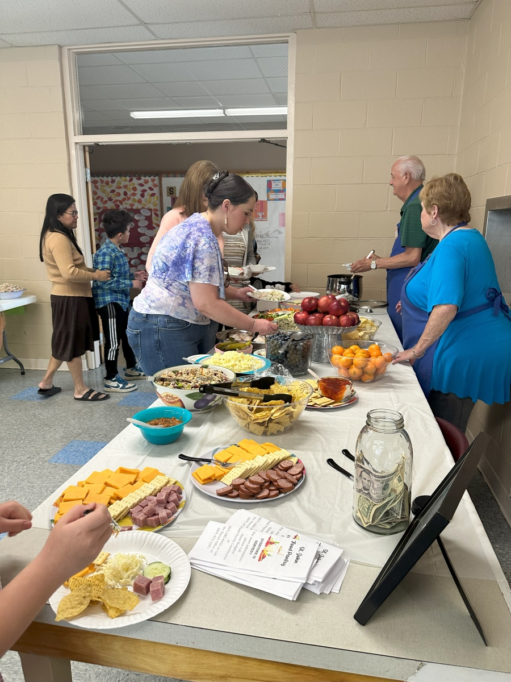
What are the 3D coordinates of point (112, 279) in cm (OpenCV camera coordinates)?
(-125, -53, 411)

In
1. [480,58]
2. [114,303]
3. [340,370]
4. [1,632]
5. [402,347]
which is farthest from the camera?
[114,303]

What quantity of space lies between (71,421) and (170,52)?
3.29 m

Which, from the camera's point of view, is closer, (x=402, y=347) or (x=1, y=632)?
(x=1, y=632)

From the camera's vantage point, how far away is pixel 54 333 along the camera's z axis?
378 cm

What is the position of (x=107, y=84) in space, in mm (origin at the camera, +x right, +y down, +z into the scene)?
(-1484, -2556, 4688)

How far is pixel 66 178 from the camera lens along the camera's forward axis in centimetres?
438

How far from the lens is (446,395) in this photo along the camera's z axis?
2221 millimetres

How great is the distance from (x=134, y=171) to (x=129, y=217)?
3.83 metres

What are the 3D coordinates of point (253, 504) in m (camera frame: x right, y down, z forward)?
(0.00, 0.35, 1.00)

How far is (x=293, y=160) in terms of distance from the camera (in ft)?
13.2

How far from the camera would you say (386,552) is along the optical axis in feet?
2.83

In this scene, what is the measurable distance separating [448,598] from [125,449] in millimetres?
823

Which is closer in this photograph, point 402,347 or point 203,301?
point 203,301

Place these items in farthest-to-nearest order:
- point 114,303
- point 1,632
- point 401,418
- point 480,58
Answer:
point 114,303 > point 480,58 > point 401,418 > point 1,632

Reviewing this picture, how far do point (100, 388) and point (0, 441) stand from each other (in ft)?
3.88

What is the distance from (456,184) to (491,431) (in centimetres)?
138

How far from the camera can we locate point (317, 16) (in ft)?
11.7

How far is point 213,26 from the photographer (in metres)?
3.77

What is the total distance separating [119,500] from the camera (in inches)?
38.9

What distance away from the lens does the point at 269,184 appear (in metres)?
6.96

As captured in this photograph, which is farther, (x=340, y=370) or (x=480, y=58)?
(x=480, y=58)

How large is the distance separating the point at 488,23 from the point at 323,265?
2018 millimetres
